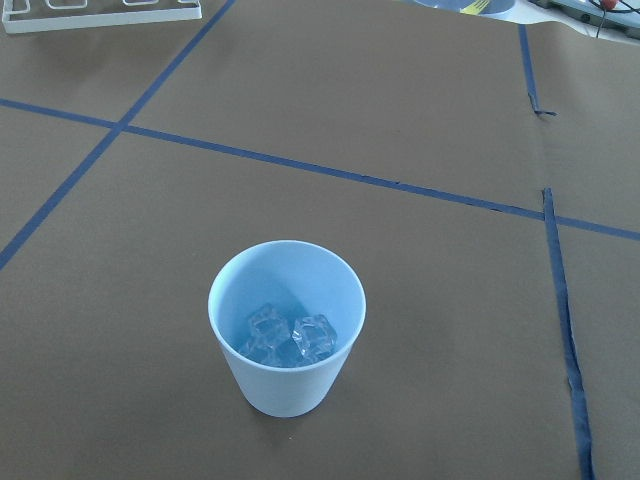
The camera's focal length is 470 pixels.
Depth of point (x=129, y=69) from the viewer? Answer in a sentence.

The z-distance from the camera to point (x=129, y=69) is 508 millimetres.

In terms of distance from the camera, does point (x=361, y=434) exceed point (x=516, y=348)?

nope

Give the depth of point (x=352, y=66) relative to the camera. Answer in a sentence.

Point (x=352, y=66) is at a depth of 549 millimetres.

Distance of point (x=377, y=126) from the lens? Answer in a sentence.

Point (x=377, y=126) appears at a camera distance of 475 millimetres.

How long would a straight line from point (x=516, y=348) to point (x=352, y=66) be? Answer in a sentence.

Point (x=516, y=348) and point (x=352, y=66) are 376 millimetres apart.

